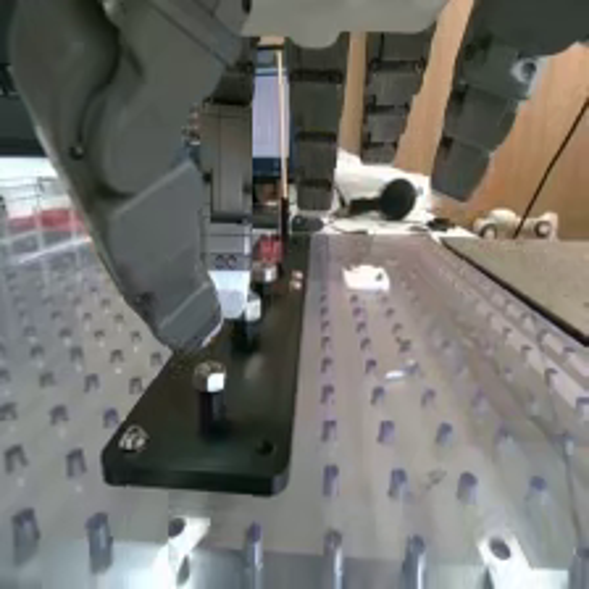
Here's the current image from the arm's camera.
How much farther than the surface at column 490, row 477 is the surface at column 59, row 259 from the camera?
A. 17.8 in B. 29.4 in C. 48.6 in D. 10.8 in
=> D
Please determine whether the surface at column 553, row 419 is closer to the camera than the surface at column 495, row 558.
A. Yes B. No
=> B
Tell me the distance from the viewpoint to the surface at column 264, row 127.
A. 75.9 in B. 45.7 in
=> B
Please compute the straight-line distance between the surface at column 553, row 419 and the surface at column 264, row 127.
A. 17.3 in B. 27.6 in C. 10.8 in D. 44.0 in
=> D
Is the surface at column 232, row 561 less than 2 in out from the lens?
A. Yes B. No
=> B
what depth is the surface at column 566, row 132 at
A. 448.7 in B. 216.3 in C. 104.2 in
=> C
